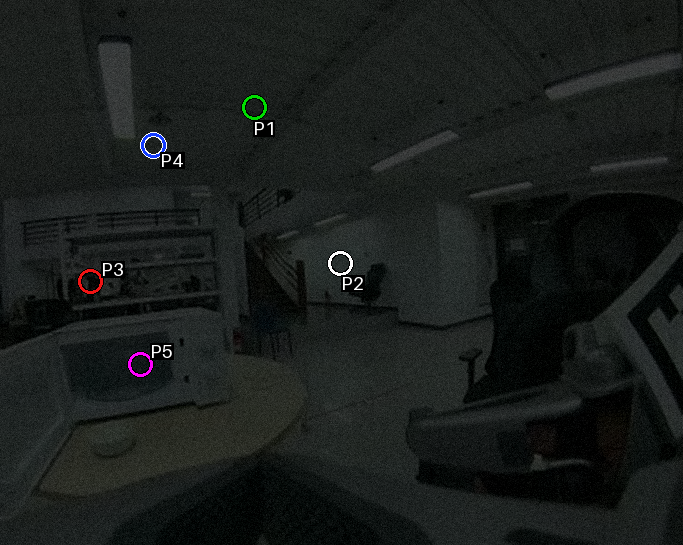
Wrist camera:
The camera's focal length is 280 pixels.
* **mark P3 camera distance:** 260 centimeters
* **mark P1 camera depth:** 266 centimeters
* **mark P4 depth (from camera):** 277 centimeters
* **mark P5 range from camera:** 57 centimeters
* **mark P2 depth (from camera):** 587 centimeters
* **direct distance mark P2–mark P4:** 403 centimeters
